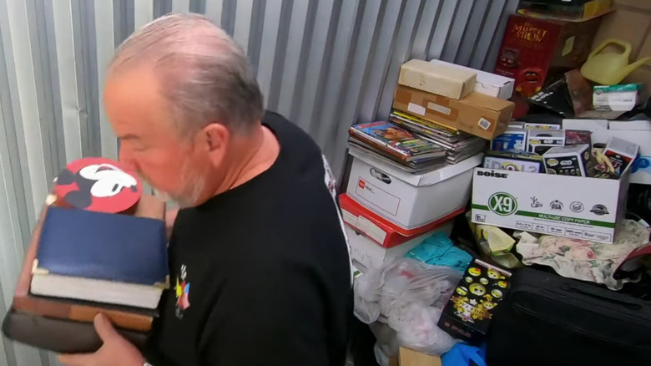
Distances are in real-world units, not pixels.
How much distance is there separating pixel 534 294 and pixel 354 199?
24.4 inches

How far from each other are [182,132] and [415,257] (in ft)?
3.96

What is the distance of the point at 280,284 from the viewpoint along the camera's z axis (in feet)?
2.15

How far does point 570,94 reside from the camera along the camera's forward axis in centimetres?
188

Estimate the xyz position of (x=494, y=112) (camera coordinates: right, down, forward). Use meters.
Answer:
(0.47, -0.20, 1.55)

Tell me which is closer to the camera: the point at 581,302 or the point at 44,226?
the point at 44,226

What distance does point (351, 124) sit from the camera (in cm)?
168

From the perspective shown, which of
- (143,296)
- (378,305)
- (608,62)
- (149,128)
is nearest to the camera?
(149,128)

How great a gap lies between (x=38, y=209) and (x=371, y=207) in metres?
0.91

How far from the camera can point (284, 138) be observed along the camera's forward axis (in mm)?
811

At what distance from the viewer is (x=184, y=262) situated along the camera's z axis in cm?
77

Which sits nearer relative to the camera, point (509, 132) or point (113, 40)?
point (113, 40)

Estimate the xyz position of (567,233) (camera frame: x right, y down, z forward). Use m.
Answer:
(0.72, 0.15, 1.66)

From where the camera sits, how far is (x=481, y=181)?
5.67 feet

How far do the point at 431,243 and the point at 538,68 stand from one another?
2.29 feet

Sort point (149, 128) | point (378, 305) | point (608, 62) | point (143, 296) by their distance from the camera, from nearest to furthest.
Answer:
point (149, 128)
point (143, 296)
point (378, 305)
point (608, 62)

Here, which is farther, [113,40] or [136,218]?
[113,40]

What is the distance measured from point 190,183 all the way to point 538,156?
1.31 meters

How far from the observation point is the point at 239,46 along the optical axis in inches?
28.1

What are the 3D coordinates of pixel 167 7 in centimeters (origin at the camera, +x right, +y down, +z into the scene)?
(-34, -37, 118)

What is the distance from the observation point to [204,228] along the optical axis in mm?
740

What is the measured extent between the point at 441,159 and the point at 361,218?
0.30m

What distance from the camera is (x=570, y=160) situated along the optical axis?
5.51 feet
